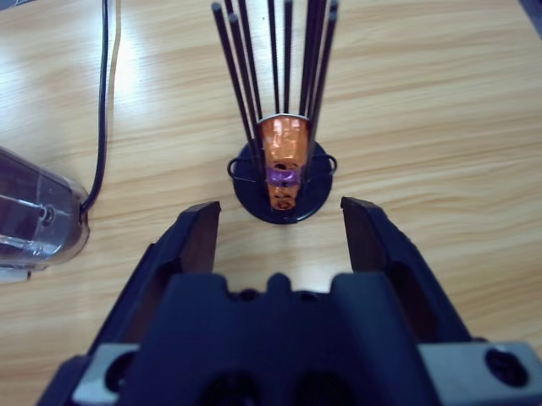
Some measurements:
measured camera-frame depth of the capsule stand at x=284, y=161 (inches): 6
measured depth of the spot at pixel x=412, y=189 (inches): 11
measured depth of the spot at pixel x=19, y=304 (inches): 10
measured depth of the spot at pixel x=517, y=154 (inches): 11
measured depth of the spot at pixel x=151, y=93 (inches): 12
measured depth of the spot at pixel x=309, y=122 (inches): 6
